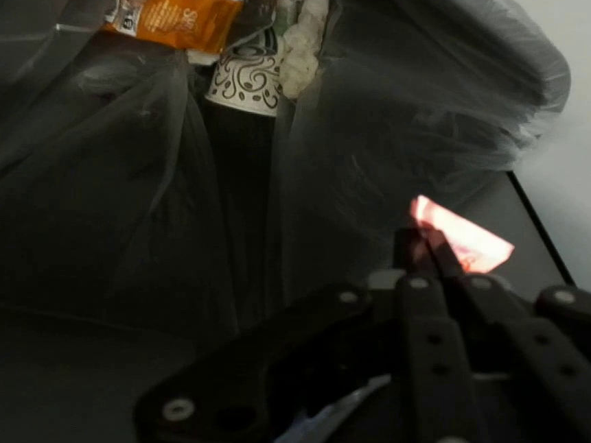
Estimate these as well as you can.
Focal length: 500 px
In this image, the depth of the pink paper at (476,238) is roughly 16 cm.
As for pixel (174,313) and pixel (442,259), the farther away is pixel (174,313).
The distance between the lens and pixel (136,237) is 45 cm.
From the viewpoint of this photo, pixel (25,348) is 42 cm away.
